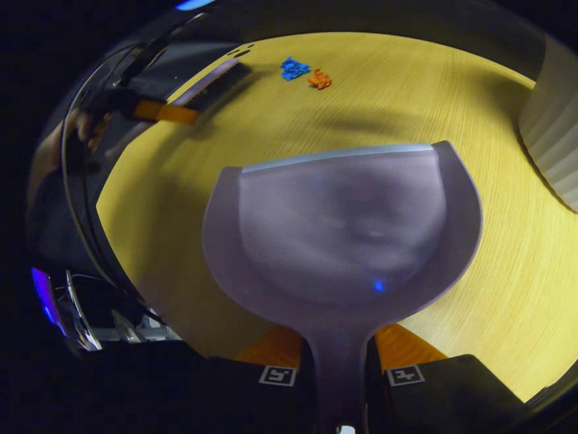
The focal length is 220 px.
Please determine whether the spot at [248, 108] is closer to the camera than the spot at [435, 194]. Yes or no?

No.

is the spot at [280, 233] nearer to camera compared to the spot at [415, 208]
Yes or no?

No.

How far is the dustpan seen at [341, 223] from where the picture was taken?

Looks like 15.7 centimetres.

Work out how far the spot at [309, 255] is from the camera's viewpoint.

Roughly 15.9 centimetres from the viewpoint.

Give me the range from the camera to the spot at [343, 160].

The spot at [343, 160] sits about 15.8 centimetres away.

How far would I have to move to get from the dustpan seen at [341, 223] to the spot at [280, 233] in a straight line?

It comes to 4.9 centimetres.

